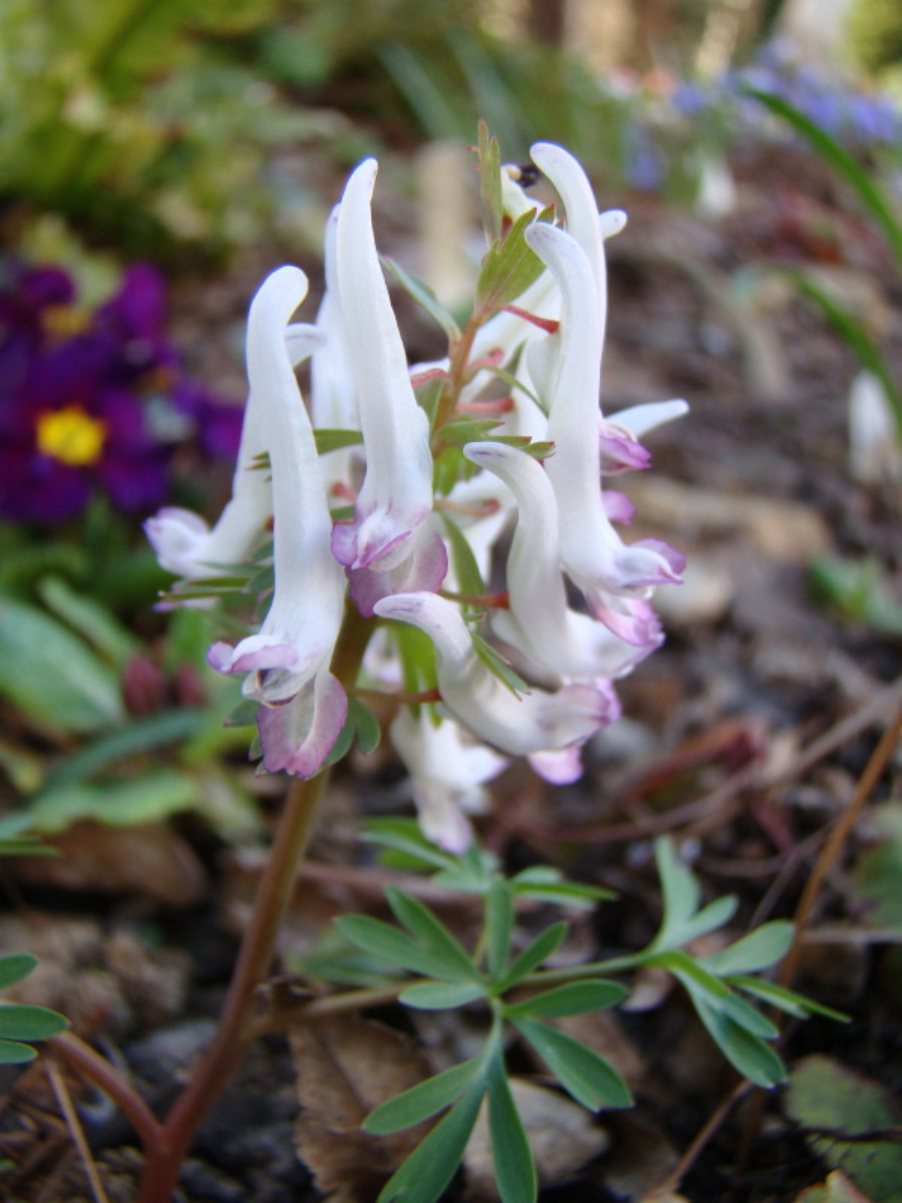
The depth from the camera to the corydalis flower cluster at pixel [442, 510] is 76 mm.
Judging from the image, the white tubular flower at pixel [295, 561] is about 25 mm long.
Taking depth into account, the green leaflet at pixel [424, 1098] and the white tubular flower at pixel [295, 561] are 29 mm apart.
